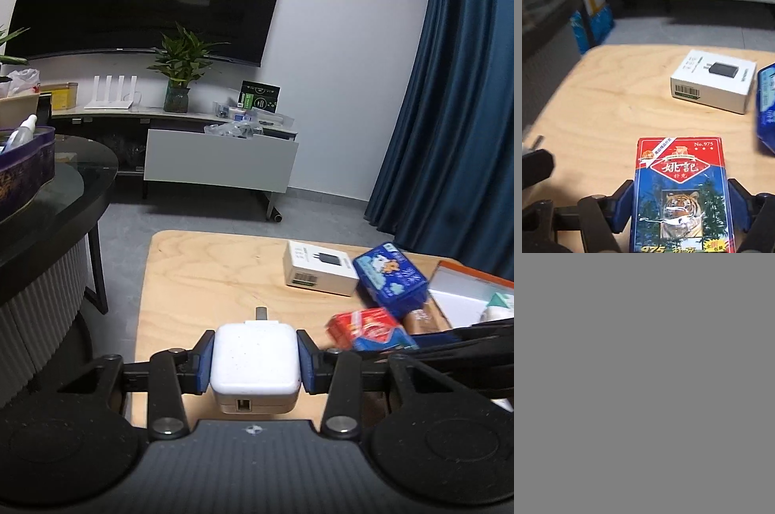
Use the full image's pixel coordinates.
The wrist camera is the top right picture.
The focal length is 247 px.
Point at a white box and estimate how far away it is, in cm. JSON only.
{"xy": [713, 81], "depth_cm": 22.8}
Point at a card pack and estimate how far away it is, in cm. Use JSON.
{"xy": [682, 196], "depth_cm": 12.5}
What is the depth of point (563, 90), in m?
0.28
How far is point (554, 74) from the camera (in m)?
0.44
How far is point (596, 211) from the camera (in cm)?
8.3
